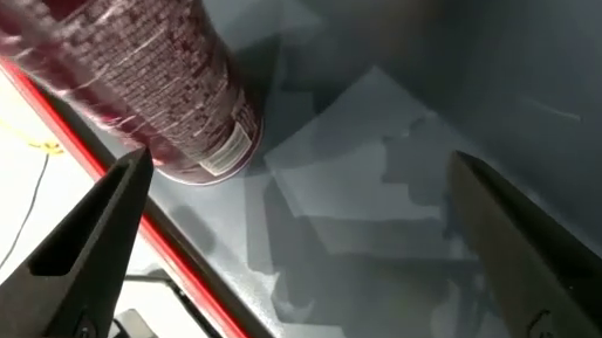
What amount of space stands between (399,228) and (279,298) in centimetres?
7.3

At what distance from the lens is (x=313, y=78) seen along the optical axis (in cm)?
22.8

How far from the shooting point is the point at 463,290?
0.196 meters

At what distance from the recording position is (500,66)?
0.224 m

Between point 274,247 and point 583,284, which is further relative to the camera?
point 274,247

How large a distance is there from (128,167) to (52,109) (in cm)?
16.3

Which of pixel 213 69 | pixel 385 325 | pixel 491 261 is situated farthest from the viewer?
pixel 385 325

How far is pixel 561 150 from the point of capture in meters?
0.212

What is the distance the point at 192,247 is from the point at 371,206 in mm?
99

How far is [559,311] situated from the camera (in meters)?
0.076

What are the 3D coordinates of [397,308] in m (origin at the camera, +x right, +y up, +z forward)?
(0.048, -0.070, 0.196)

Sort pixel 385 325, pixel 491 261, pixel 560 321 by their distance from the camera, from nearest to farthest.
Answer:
1. pixel 560 321
2. pixel 491 261
3. pixel 385 325

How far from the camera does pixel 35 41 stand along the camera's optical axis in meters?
0.072

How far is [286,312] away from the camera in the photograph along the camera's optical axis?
0.196 meters

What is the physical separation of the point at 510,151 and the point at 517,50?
0.197ft

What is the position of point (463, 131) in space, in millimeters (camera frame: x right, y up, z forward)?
(88, 20, 216)

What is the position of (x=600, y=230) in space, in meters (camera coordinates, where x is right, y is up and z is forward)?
(0.149, -0.031, 0.201)

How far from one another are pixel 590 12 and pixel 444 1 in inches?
3.14

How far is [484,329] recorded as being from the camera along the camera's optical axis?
192 mm

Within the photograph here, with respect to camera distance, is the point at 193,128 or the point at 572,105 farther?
the point at 572,105

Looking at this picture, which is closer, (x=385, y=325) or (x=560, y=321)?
(x=560, y=321)

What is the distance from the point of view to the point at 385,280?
0.653 ft

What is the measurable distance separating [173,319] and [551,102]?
0.884 metres
